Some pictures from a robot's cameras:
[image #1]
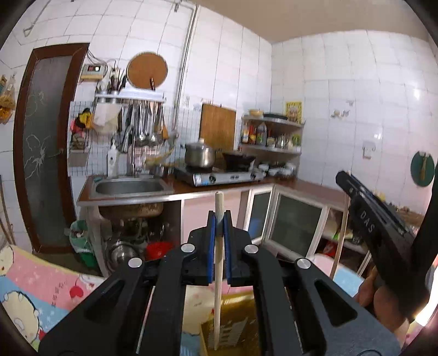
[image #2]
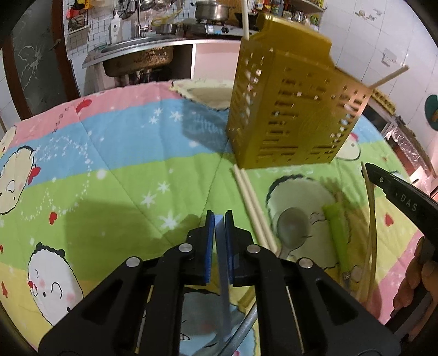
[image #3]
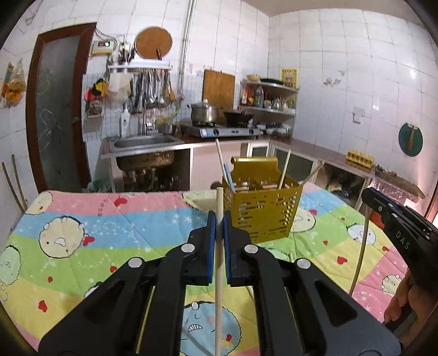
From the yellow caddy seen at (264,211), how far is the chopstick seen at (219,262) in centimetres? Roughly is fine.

Close to 21 cm.

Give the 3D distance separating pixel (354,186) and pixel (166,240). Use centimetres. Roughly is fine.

166 cm or so.

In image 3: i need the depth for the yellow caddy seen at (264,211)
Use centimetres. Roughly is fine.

The depth is 30 cm.

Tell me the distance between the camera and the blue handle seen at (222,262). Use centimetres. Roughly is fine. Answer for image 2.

10 cm or so.

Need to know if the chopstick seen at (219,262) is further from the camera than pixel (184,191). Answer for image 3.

no

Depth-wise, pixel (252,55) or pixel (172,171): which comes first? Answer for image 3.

That would be pixel (172,171).

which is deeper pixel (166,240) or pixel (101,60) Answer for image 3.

Pixel (101,60) is further away.

